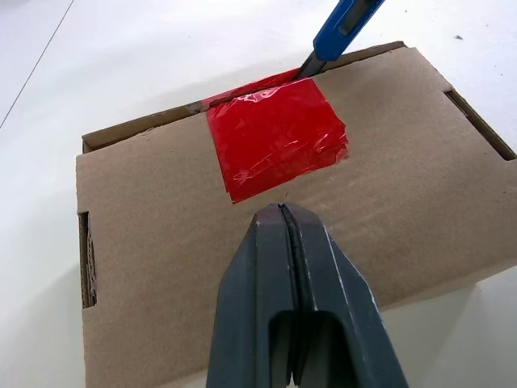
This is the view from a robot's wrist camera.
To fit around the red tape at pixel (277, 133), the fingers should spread 5 cm.
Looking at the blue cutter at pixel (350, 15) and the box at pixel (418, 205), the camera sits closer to the box.
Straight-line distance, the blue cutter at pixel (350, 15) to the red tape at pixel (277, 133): 6 cm.
